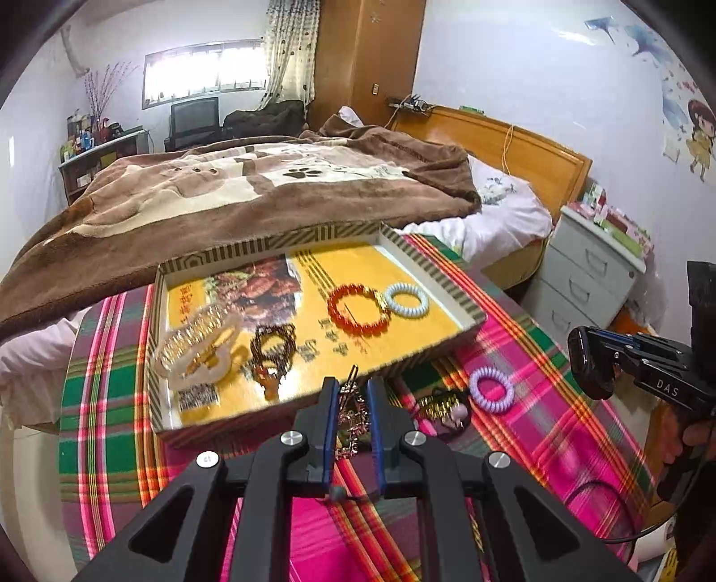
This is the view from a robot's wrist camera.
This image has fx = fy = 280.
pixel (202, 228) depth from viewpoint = 49.8 centimeters
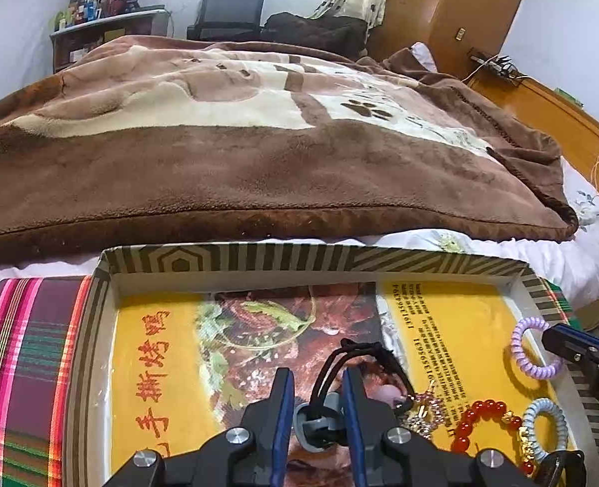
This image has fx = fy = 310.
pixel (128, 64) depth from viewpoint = 56.9 centimeters
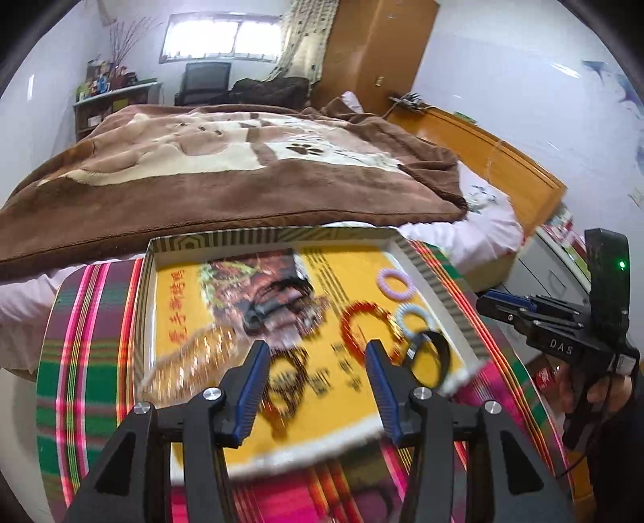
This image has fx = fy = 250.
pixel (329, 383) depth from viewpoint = 19.8 centimeters
